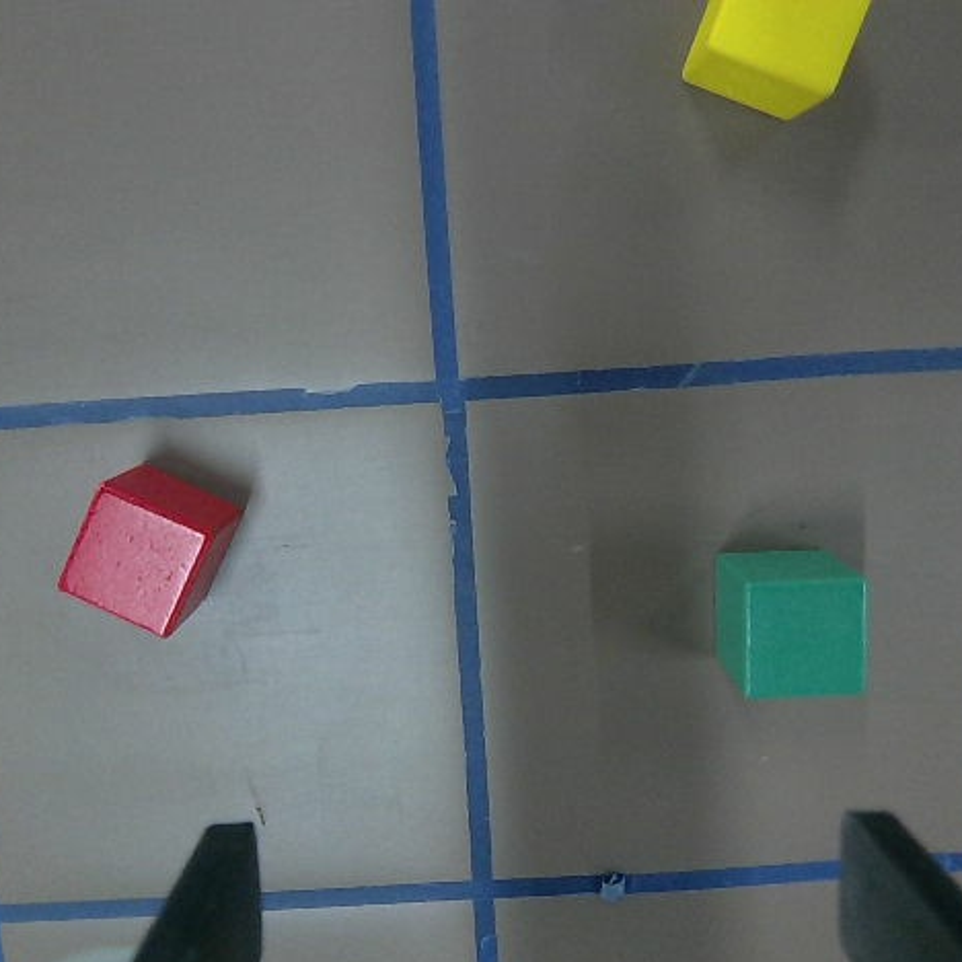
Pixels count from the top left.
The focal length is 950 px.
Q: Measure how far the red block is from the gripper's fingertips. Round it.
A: 0.26 metres
